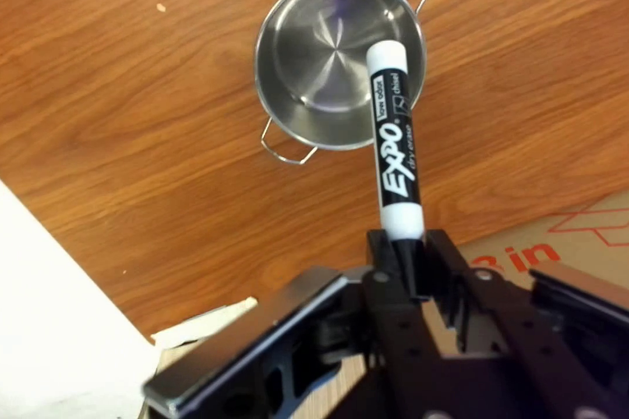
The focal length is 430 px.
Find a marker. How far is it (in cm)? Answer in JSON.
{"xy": [401, 214], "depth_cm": 16.5}
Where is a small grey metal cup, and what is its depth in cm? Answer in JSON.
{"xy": [306, 57], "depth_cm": 27.2}
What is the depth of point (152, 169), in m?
0.332
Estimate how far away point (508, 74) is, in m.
0.300
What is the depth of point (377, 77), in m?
0.186
